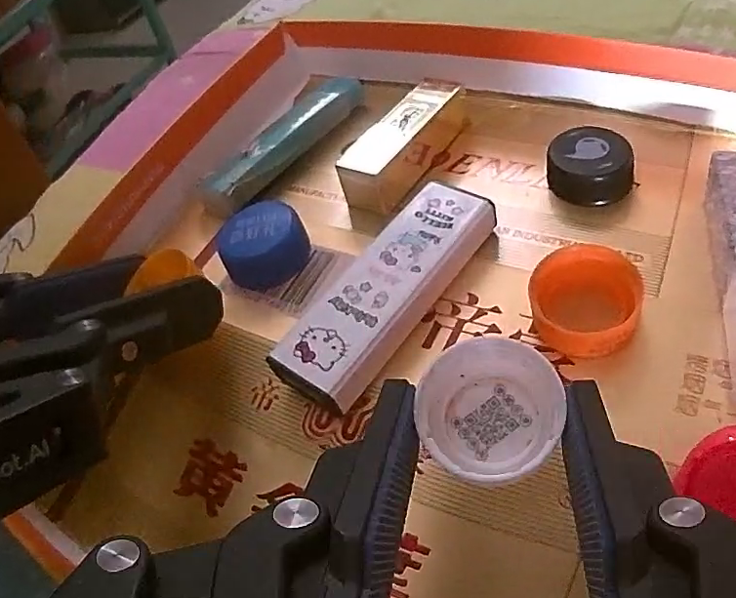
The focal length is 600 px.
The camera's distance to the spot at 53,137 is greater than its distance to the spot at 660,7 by 1258 mm.
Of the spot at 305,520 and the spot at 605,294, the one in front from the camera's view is the spot at 305,520.
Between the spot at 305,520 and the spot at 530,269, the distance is 114 mm.
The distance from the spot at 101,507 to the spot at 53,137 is 1654 mm.
